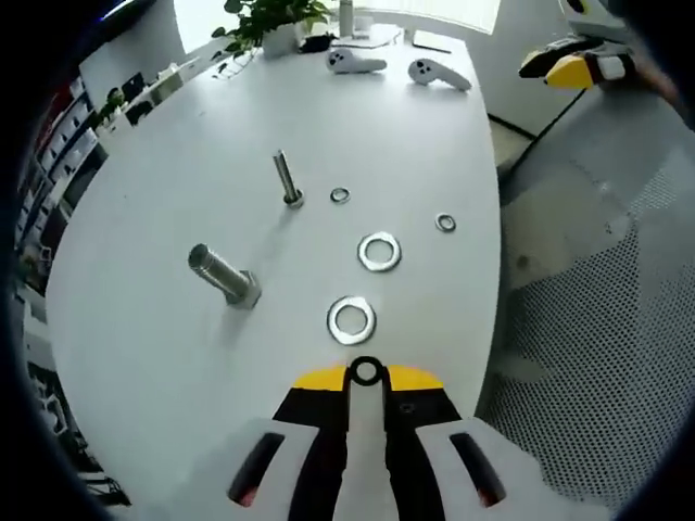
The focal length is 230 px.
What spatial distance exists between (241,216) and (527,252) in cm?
29.3

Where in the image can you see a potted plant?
[272, 18]

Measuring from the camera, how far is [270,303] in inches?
6.77

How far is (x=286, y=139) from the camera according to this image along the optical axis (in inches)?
10.16

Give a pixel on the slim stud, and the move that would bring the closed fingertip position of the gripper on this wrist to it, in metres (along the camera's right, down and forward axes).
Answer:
(288, 179), offset (-0.061, -0.124, 0.058)

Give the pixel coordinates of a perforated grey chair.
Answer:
(608, 358)

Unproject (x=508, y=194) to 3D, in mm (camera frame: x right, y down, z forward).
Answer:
(181, -86, 233)

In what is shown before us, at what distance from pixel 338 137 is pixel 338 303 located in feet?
0.68

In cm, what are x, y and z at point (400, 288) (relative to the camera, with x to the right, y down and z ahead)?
(3.0, 1.8, 17.8)

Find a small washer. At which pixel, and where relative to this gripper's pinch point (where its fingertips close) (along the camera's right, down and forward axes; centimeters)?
[340,195], offset (-1.8, -11.7, 9.1)

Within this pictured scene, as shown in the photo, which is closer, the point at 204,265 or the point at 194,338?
the point at 204,265

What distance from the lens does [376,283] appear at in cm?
17.9

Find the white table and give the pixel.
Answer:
(152,327)

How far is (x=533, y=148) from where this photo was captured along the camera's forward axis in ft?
0.62

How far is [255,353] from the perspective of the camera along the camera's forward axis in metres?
0.15

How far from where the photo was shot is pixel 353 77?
0.36 metres

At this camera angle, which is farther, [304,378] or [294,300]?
[294,300]

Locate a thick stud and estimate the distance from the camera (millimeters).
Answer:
(223, 274), 131 millimeters

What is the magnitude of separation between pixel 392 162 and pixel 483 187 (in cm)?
10.8

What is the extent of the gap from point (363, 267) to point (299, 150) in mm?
171

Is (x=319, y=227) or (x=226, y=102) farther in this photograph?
(x=226, y=102)

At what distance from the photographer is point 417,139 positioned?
25.7 centimetres

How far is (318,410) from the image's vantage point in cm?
6.7
